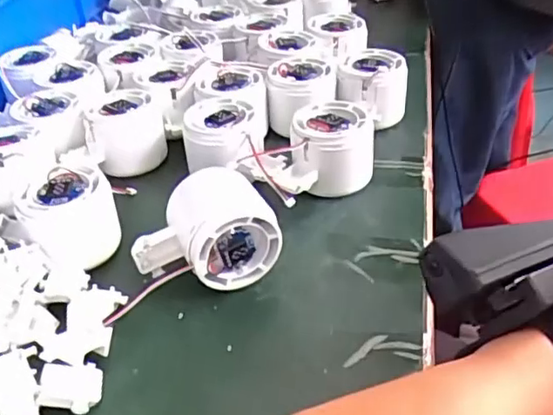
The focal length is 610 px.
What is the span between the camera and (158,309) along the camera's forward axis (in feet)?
1.16

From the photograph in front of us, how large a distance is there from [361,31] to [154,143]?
0.23 metres

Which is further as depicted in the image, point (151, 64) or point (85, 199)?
point (151, 64)

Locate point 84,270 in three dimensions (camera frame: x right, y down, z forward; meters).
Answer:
(-0.120, 0.040, 0.379)

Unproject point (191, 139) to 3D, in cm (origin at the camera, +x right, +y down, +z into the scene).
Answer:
(-6.1, -4.9, 43.2)

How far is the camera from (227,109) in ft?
1.48

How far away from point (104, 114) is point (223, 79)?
4.04 inches

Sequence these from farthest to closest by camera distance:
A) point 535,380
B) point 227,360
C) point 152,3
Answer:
point 152,3 > point 227,360 > point 535,380

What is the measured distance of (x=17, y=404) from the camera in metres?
0.31

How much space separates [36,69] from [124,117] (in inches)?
5.27

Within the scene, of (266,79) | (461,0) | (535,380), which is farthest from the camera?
(461,0)

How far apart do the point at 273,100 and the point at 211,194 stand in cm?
14.8

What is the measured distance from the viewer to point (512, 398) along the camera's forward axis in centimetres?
21.3

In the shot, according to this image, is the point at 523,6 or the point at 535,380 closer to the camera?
the point at 535,380

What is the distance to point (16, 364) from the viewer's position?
0.32 metres

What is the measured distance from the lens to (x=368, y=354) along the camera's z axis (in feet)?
1.07

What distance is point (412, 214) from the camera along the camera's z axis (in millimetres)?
425

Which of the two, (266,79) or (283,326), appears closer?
(283,326)

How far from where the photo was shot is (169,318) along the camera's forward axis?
351 mm

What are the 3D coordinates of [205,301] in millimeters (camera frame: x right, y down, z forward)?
(-43, 56, 362)

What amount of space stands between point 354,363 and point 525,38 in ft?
1.97

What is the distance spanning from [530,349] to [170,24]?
0.54 m

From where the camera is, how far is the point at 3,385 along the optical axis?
0.31 metres
